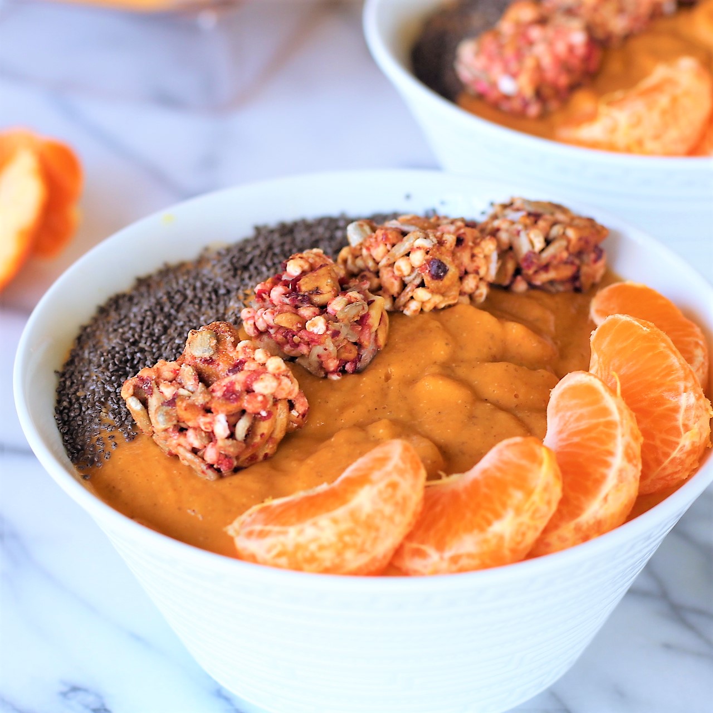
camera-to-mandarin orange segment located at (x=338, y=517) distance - 10.1 inches.
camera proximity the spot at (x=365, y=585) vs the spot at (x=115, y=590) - The spot at (x=365, y=585).
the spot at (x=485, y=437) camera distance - 11.3 inches.
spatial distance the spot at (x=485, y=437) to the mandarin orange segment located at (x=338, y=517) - 1.8 inches.
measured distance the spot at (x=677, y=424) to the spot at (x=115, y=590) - 5.8 inches.
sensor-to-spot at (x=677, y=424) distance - 11.0 inches.
